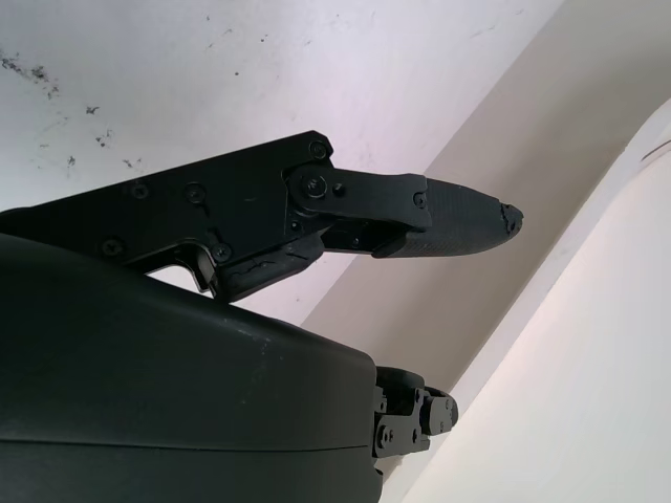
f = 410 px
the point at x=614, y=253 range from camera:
0.711 meters.
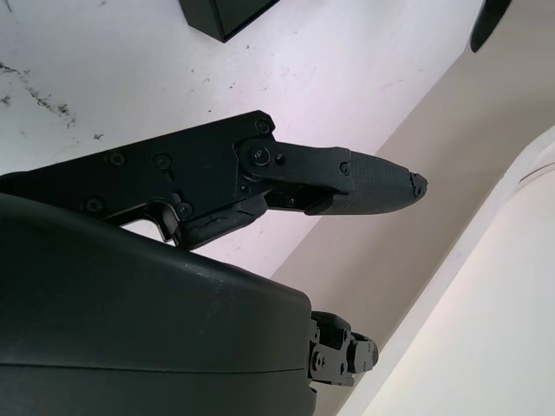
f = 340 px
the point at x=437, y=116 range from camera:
0.883 meters.
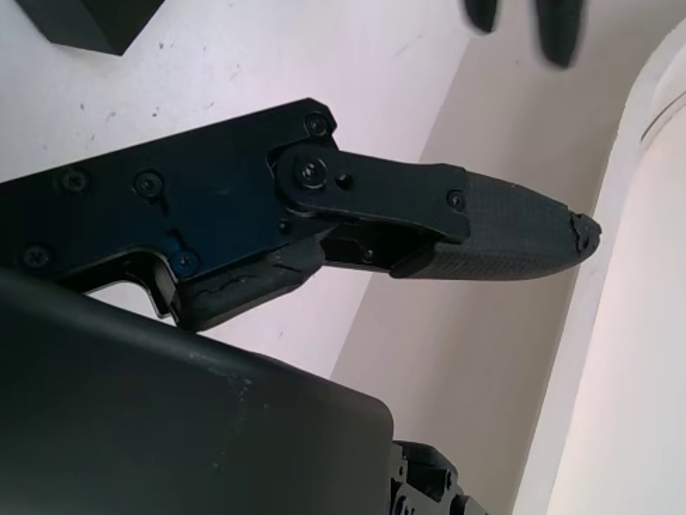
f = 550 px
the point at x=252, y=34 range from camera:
0.361 meters.
